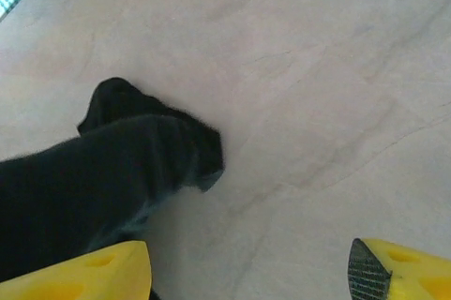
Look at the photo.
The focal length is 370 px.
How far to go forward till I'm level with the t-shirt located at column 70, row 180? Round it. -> 12 cm.
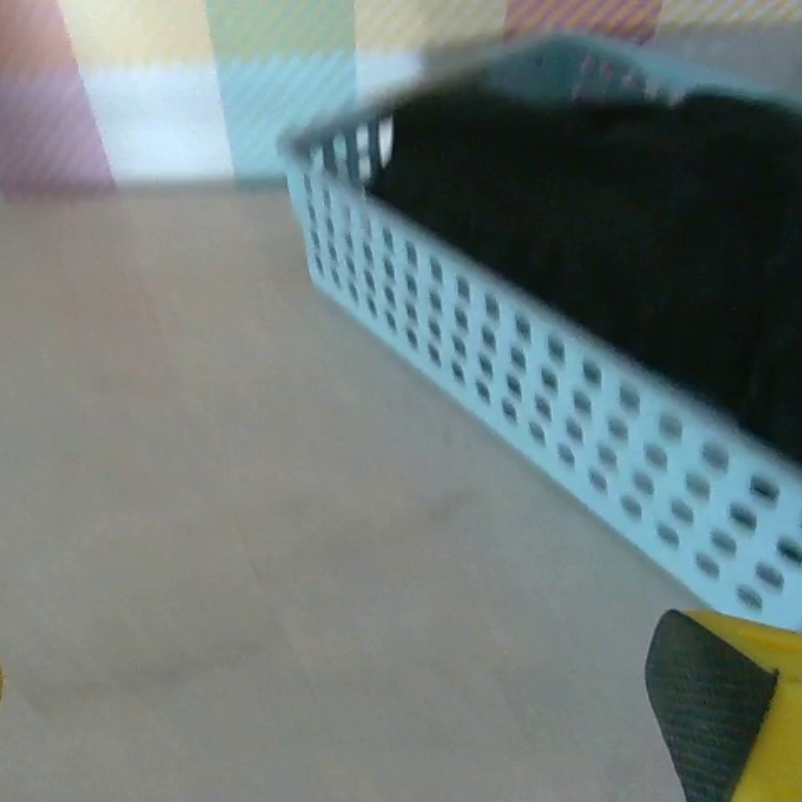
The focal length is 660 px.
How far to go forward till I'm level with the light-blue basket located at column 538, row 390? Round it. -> 16 cm.
